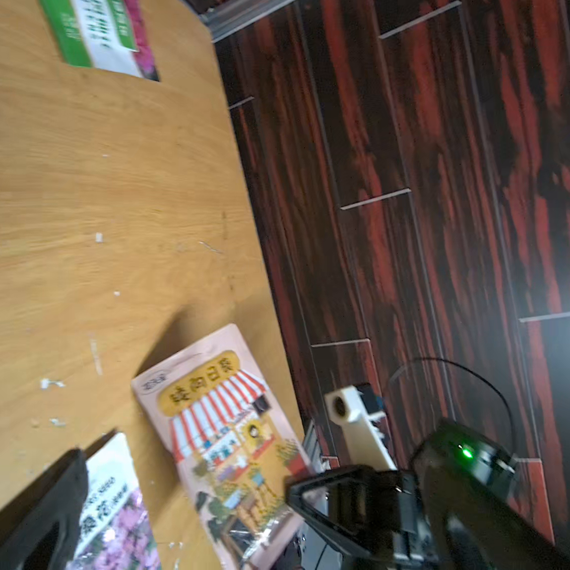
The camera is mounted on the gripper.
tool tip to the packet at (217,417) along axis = 15.1 cm
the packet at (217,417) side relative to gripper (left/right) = Left
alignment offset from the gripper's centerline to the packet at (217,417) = 2.7 cm to the left, 15.5 cm down
